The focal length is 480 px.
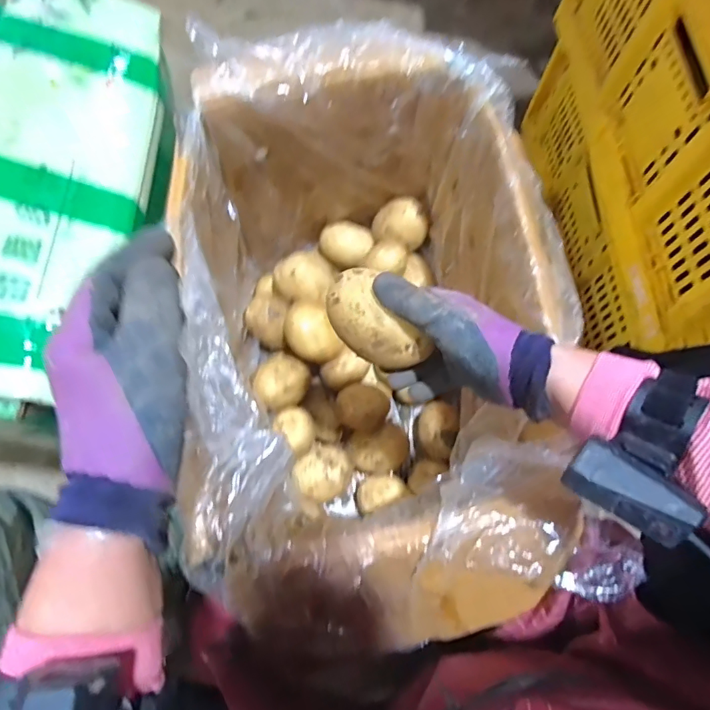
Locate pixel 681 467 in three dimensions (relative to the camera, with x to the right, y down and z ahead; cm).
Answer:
(19.2, 6.6, 28.2)

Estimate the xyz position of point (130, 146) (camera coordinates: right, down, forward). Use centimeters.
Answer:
(-21.9, -20.3, 46.7)

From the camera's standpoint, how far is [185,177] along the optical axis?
0.48 metres

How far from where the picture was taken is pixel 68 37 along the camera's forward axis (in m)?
0.48

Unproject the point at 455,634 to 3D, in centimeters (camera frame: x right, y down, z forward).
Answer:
(8.9, 24.8, 42.6)

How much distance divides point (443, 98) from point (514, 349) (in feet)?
1.19

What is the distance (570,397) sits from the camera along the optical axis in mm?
316

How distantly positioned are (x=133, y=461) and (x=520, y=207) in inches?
16.20

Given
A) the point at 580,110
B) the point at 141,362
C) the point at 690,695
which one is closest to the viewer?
the point at 141,362

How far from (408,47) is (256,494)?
49.6 centimetres

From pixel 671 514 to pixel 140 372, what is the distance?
0.956 ft

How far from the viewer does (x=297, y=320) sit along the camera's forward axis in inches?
25.32

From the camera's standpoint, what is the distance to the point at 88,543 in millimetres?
213

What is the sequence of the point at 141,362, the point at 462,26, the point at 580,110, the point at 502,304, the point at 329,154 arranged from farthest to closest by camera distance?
the point at 462,26, the point at 580,110, the point at 329,154, the point at 502,304, the point at 141,362

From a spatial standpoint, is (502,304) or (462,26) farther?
(462,26)

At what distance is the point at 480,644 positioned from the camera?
1.509 feet

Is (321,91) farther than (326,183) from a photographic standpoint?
No

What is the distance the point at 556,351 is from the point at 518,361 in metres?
0.03

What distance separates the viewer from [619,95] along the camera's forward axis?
2.006 ft

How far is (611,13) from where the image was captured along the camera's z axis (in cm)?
62.8

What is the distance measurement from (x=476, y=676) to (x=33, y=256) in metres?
0.50

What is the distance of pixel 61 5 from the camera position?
48.6 cm

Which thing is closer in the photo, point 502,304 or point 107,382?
point 107,382
